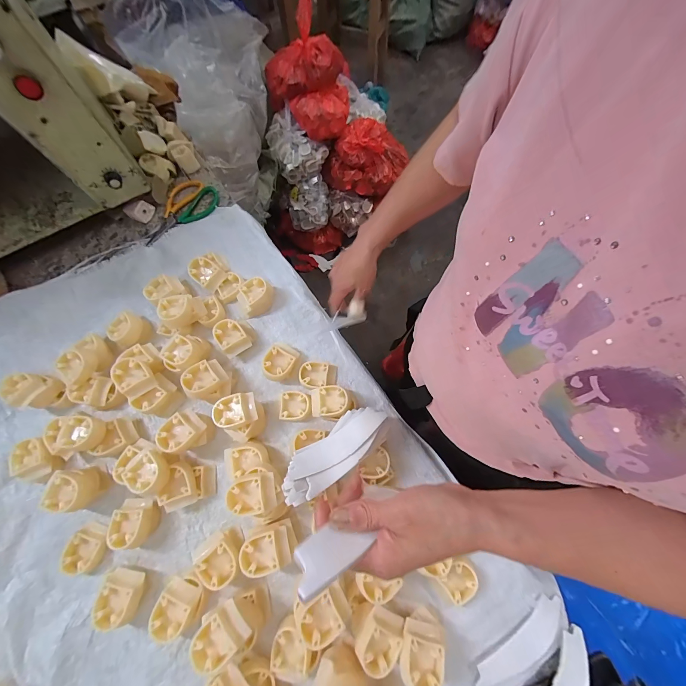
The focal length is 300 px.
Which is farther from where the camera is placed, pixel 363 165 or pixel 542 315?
pixel 363 165

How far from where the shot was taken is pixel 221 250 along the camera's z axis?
1.993 feet

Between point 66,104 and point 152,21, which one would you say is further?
point 152,21

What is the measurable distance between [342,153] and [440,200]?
3.193 feet

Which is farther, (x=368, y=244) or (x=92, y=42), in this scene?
(x=92, y=42)

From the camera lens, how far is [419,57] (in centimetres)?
211.3

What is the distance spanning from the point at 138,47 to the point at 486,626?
1520 millimetres

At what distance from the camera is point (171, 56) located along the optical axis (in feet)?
2.838

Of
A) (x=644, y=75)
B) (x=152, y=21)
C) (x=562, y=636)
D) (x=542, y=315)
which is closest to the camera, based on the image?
(x=644, y=75)

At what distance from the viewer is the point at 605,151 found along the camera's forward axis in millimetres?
145

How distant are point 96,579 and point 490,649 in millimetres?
558

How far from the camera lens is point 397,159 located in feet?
4.255

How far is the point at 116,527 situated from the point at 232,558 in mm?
171

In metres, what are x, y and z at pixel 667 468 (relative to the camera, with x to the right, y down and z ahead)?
(0.158, 0.061, 0.145)

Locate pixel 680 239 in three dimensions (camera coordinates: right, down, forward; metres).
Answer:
(0.148, -0.045, 0.130)

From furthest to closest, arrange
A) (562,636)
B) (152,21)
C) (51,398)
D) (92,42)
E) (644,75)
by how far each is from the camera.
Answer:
1. (92,42)
2. (152,21)
3. (51,398)
4. (562,636)
5. (644,75)

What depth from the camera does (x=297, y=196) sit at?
3.988 ft

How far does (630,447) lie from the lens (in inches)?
6.01

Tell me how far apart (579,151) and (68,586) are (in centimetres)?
73.4

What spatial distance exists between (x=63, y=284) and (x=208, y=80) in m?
0.788

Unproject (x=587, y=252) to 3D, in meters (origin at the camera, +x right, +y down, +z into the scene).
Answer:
(0.134, -0.049, 0.162)

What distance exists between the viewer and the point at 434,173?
37.4 cm

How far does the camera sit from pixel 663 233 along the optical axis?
0.134m
